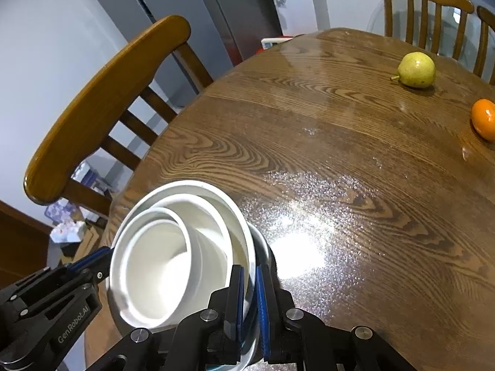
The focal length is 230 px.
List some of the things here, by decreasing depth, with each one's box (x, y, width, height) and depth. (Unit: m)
white plastic packet: [50, 220, 37, 24]; 1.111 m
wooden chair: [24, 15, 189, 202]; 0.284 m
white bowl: [109, 208, 93, 121]; 0.168 m
white bowl: [152, 194, 81, 127]; 0.149 m
white bowl: [116, 180, 140, 139]; 0.135 m

